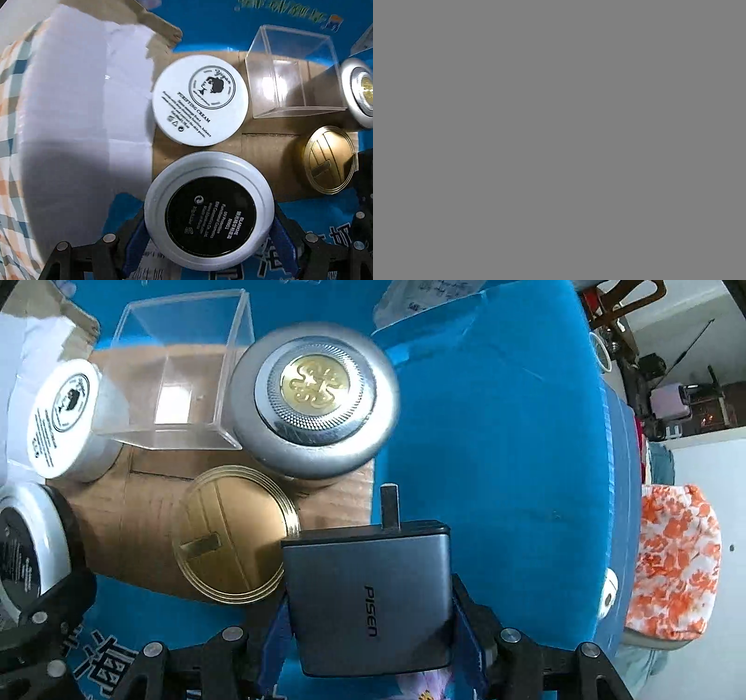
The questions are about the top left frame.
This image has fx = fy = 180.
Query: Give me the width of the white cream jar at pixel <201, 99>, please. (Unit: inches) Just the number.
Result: 2.6
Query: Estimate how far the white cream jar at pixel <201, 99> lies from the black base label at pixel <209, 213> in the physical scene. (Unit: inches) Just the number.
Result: 2.9
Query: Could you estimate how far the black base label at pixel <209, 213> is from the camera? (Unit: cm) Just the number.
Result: 8.5
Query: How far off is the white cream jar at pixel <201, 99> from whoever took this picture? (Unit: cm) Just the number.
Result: 11.6
